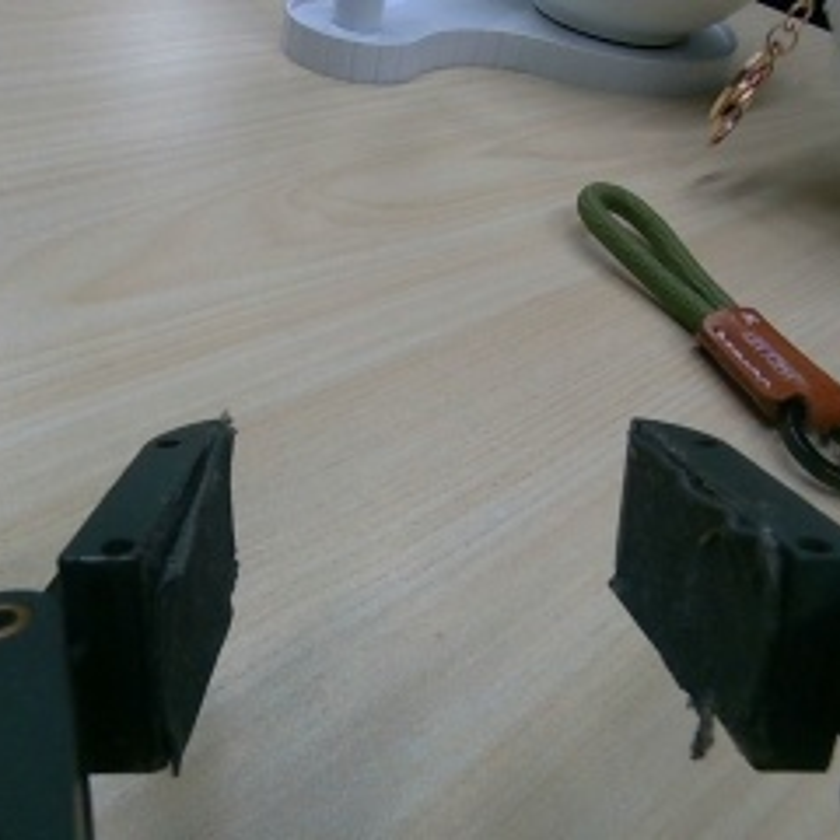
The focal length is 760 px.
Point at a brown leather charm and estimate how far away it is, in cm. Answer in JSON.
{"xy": [757, 358], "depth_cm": 19.0}
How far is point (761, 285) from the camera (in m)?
0.240
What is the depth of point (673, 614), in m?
0.087
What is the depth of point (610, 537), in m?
0.156
